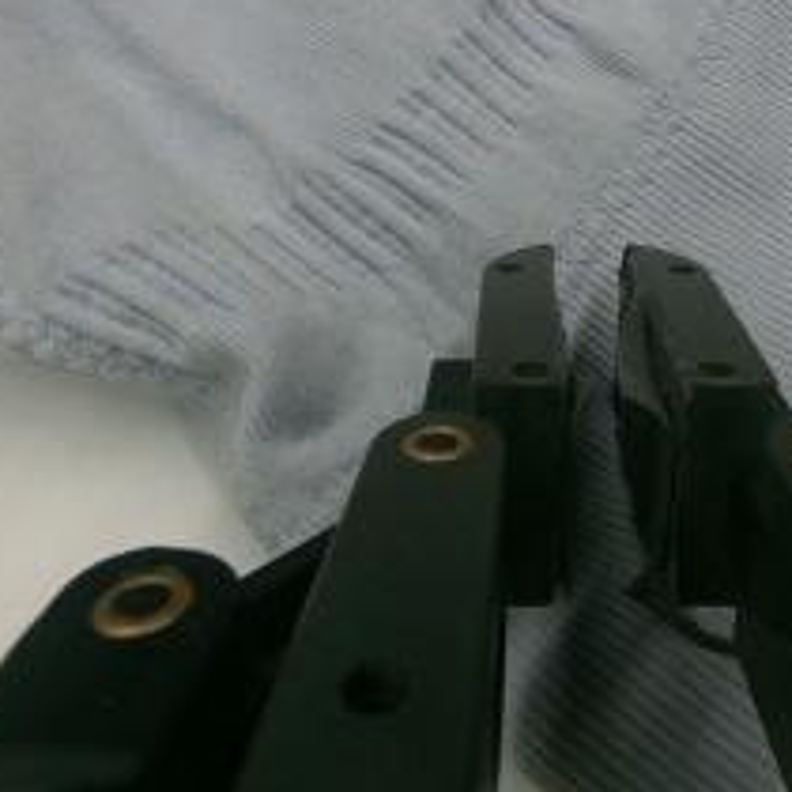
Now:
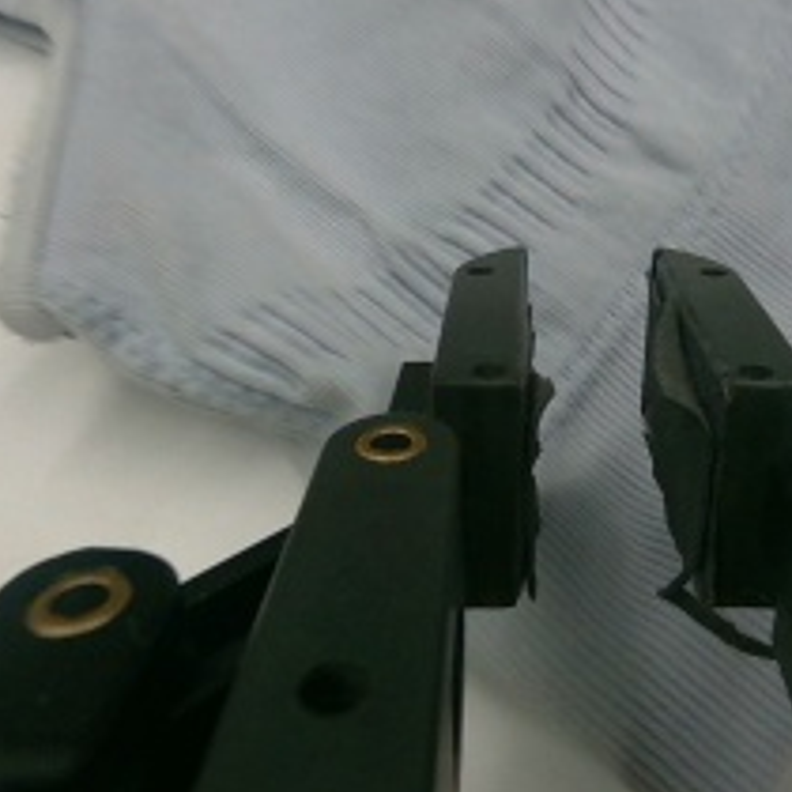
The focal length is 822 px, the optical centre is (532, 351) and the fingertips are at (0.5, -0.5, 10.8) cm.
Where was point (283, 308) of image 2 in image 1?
[156, 249]
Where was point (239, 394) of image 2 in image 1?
[104, 355]
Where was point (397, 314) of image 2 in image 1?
[304, 257]
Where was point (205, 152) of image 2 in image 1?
[53, 52]
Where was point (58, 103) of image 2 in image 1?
out of view
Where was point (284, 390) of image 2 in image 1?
[159, 349]
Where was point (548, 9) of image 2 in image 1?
out of view
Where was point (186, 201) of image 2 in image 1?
[28, 114]
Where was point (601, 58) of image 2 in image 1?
out of view
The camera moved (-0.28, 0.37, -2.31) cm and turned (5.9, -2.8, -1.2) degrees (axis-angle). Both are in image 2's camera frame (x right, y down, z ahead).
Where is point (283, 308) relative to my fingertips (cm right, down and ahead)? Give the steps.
Match in image 1: (156, 249)
Lens distortion: small
Without the rotation = (156, 249) rotated by (-5.9, 2.8, 1.2) degrees = (208, 328)
Disparity in x = 208 − 283 = -75 px
Pixels from centre = 208 − 532 = -324 px
Depth = (focal length × move right − pixels from centre × move ahead) ÷ disparity = (822 × (-0.28) − (-324) × (-2.31)) ÷ (-75) = (-230.16 − 748.44) ÷ (-75) = -978.6 ÷ (-75) = 13.0 cm
Right of the camera = (x − centre x) × depth ÷ focal length = (283 − 532) × 13.0 ÷ 822 = -3.9 cm
Down from the camera = (y − centre y) × depth ÷ focal length = (308 − 351) × 13.0 ÷ 822 = -0.7 cm
Offset = (right, down, depth) − fingertips = (-3.9, -0.7, 13.0) − (0.5, -0.5, 10.8) = (-4.4, -0.2, 2.2) cm
Between the fingers? no
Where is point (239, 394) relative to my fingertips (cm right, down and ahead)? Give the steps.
Match in image 1: (104, 355)
Lens distortion: small
Without the rotation = (104, 355) rotated by (-5.9, 2.8, 1.2) degrees = (151, 430)
Disparity in x = 151 − 239 = -88 px
Pixels from centre = 151 − 532 = -381 px
Depth = (focal length × move right − pixels from centre × move ahead) ÷ disparity = (822 × (-0.28) − (-381) × (-2.31)) ÷ (-88) = (-230.16 − 880.11) ÷ (-88) = -1110.27 ÷ (-88) = 12.6 cm
Right of the camera = (x − centre x) × depth ÷ focal length = (239 − 532) × 12.6 ÷ 822 = -4.5 cm
Down from the camera = (y − centre y) × depth ÷ focal length = (394 − 351) × 12.6 ÷ 822 = 0.7 cm
Offset = (right, down, depth) − fingertips = (-4.5, 0.7, 12.6) − (0.5, -0.5, 10.8) = (-5.0, 1.2, 1.8) cm
Between the fingers? maybe
